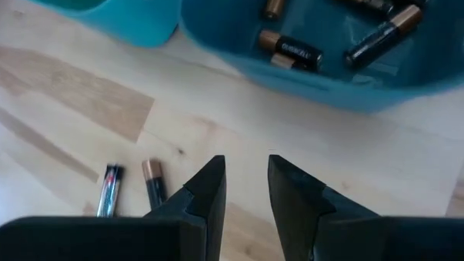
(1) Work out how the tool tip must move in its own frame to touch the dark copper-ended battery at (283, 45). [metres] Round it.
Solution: It's 0.04 metres to the right, 0.05 metres up and 0.10 metres forward in the gripper's frame.
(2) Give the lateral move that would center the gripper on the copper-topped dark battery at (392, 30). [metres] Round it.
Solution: I'd say 0.10 metres to the right.
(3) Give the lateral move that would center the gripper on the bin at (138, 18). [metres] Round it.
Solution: I'd say 0.08 metres to the left.
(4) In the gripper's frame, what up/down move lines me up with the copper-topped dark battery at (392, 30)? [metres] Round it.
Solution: You'd move 0.06 metres up.
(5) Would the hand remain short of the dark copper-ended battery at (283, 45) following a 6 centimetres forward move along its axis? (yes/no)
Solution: yes
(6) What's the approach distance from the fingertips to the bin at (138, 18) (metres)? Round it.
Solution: The bin at (138, 18) is 0.12 metres ahead.
